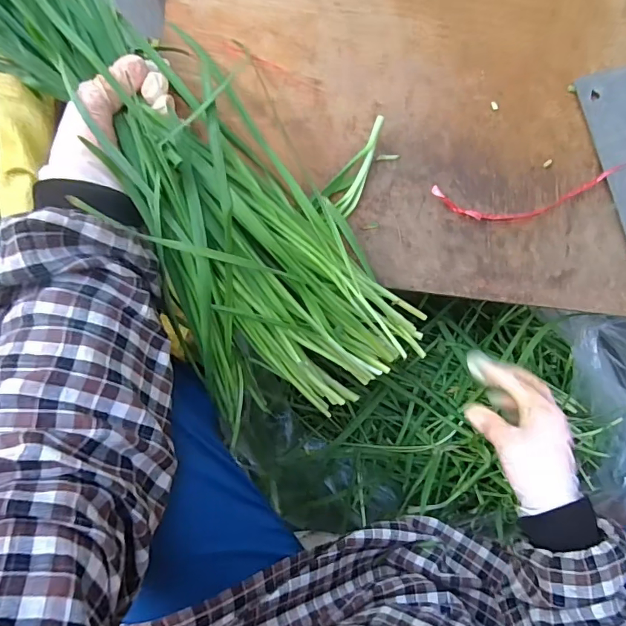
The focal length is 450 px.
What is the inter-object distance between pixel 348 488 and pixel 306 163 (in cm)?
36.7

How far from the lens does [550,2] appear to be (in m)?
0.44

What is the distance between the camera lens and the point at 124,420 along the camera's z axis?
0.31m

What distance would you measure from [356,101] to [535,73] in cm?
18.6

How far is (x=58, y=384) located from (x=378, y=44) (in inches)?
15.47

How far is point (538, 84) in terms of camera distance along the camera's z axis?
0.44 m

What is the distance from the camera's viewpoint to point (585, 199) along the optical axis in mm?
420

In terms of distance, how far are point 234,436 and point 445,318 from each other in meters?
0.27

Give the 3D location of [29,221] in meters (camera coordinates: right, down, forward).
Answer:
(-0.170, -0.055, 0.310)

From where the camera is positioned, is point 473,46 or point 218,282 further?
point 473,46

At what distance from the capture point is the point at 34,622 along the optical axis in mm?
206

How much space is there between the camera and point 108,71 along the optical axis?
1.172ft

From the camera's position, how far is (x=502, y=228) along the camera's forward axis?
1.377 feet

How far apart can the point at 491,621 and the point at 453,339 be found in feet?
0.95

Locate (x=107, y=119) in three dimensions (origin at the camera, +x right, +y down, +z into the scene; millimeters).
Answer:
(-145, -140, 362)

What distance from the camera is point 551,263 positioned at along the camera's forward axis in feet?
1.37

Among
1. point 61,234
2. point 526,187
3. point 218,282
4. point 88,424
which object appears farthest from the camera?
point 526,187

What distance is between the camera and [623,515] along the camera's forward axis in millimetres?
481

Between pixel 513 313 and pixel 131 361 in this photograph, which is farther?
pixel 513 313

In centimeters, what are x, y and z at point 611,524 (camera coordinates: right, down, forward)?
(25.0, 17.8, 34.1)

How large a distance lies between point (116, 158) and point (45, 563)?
26.4 cm

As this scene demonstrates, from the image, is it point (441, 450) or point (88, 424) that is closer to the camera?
point (88, 424)

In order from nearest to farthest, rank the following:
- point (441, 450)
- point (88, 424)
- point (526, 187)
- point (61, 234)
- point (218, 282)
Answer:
point (88, 424), point (61, 234), point (218, 282), point (526, 187), point (441, 450)
